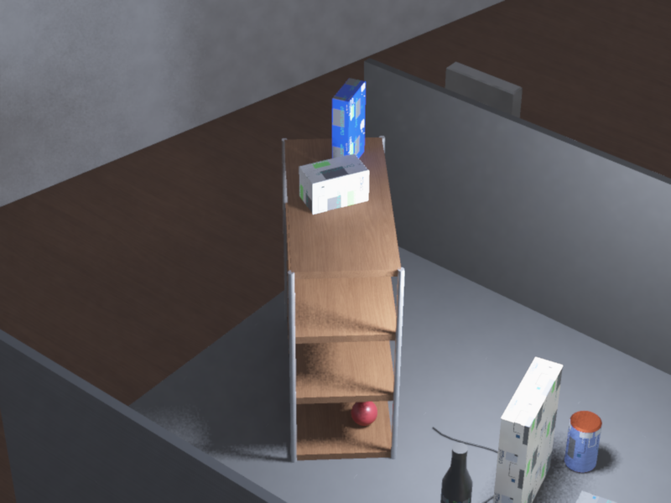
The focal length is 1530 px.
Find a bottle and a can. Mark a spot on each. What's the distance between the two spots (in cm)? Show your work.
Bottle: pixel (457, 478), depth: about 294.0 cm
Can: pixel (583, 441), depth: about 313.1 cm
Difference in the image plane: about 27.7 cm
Depth difference = 313.1 - 294.0 = 19.1 cm
Distance = sqrt(difference in the image plane^2 + depth difference^2) = sqrt(27.7^2 + 19.1^2) = 33.6 cm
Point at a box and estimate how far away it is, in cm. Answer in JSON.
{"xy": [527, 434], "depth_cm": 290.3}
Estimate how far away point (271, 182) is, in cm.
564.6
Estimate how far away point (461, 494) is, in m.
2.952
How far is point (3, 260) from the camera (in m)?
5.257
